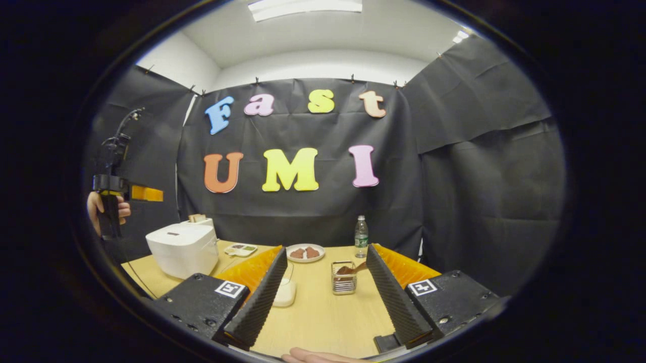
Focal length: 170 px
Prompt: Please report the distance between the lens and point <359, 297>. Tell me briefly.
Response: Point <359, 297> sits about 14.2 inches away.

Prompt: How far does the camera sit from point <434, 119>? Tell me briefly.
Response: 31.4 inches.

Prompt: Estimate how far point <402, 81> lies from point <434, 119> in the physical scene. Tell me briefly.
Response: roughly 28.2 inches

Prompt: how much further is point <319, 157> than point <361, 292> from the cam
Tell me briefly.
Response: Estimated 25.9 inches.

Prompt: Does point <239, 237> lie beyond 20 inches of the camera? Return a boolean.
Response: true

